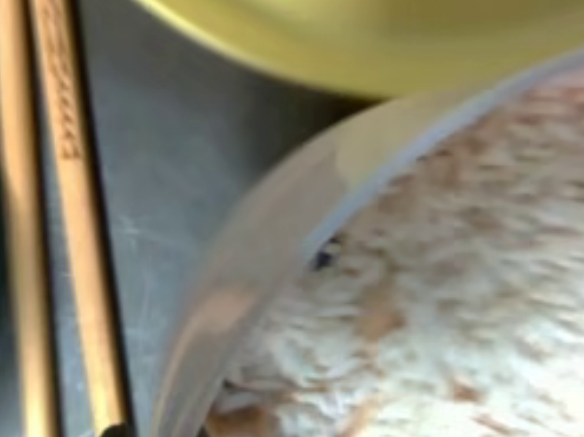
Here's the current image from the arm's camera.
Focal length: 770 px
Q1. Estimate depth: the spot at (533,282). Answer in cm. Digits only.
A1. 13.9

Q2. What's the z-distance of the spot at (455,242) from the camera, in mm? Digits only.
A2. 137

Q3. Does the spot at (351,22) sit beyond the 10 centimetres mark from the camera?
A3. Yes

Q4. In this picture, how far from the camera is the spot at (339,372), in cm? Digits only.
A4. 13.3

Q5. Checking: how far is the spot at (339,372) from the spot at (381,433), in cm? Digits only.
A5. 1.3

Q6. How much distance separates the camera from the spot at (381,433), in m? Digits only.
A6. 0.136

